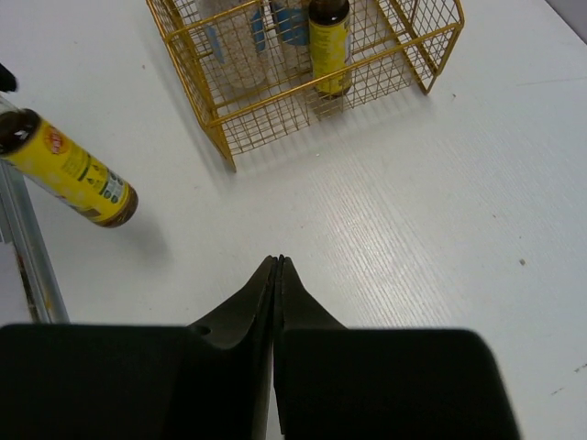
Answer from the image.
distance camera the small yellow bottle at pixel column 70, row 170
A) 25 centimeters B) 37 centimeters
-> A
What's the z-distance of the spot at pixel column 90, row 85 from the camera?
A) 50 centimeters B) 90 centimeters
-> A
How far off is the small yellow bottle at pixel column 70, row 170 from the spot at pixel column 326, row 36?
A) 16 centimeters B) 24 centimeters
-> B
